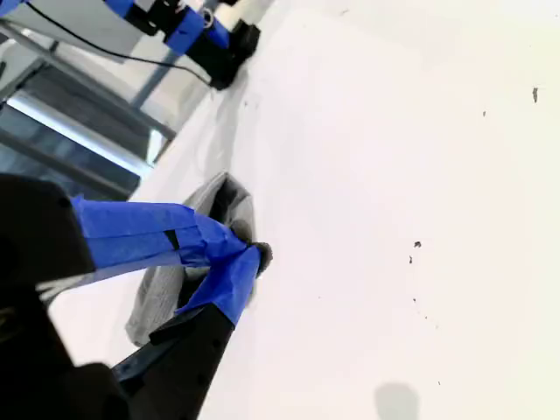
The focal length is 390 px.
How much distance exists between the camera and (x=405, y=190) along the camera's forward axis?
0.166m

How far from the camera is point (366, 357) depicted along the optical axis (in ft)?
0.465

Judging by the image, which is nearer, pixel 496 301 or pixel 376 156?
pixel 496 301

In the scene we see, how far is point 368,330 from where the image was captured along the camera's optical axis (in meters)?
0.146

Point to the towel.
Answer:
(223, 201)

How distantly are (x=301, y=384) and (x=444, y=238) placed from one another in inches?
3.12

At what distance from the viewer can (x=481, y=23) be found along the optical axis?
0.180m

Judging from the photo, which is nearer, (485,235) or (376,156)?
(485,235)

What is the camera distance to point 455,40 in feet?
0.618

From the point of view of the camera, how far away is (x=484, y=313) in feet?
0.393

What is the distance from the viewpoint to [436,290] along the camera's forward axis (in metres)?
0.134

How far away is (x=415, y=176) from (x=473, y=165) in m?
0.024

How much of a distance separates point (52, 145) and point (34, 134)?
90 mm

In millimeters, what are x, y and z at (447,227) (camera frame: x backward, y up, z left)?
(-143, -6, -59)

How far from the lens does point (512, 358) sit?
0.109 metres

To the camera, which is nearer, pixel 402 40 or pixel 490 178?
pixel 490 178

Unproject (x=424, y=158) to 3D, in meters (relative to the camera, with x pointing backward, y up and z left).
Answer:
(-0.167, 0.021, -0.060)

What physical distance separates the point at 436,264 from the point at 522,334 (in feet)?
0.116
